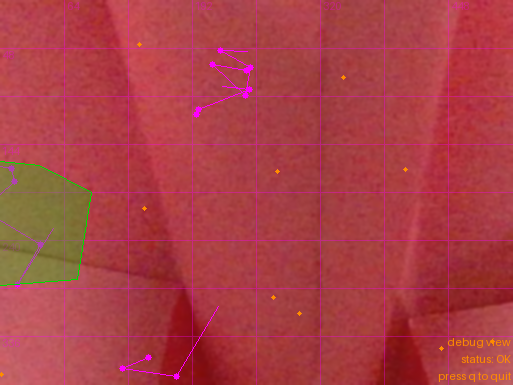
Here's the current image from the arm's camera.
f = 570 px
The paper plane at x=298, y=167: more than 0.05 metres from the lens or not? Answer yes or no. Yes.
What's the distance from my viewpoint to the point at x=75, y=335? About 0.083 metres.
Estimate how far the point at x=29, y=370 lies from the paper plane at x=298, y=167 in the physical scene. About 0.052 metres.
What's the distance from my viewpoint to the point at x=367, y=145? About 0.066 metres.
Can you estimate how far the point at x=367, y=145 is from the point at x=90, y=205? About 0.038 metres.
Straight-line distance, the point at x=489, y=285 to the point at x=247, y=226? About 0.035 metres.
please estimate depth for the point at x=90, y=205 About 0.078 metres.
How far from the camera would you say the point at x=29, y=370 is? About 0.084 metres.
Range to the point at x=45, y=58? About 0.074 metres.
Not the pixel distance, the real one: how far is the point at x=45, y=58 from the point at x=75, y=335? About 0.038 metres.
